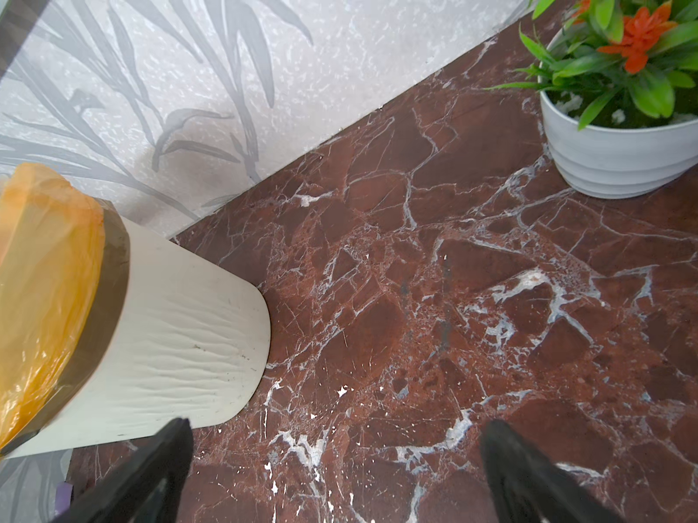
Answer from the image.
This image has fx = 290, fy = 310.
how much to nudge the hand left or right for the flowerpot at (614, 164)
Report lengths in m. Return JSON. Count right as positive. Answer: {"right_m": 0.210}
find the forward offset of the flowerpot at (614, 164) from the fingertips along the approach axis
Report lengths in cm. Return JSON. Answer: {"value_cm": 16.7}
